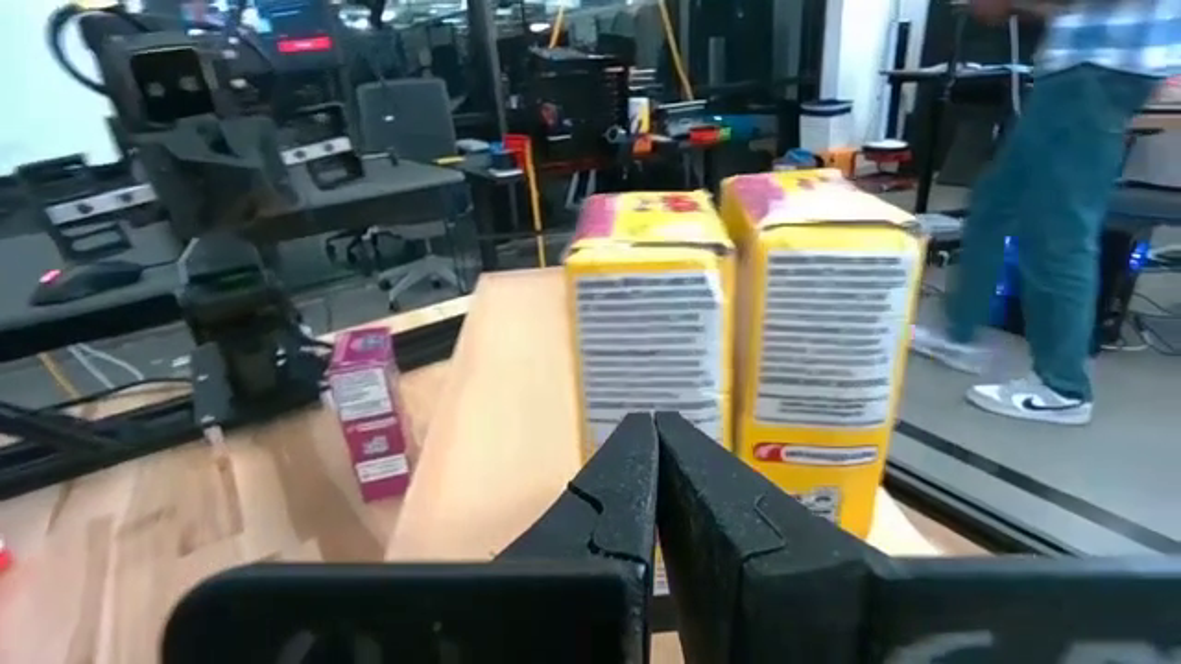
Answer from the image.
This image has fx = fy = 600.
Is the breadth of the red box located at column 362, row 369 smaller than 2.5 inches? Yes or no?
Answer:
Yes.
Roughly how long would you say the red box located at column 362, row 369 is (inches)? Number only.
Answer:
5.5
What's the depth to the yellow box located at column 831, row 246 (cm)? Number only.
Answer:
14.4
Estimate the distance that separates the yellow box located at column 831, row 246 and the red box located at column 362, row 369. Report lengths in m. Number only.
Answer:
0.378
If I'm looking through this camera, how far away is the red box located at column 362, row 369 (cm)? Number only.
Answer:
43.9
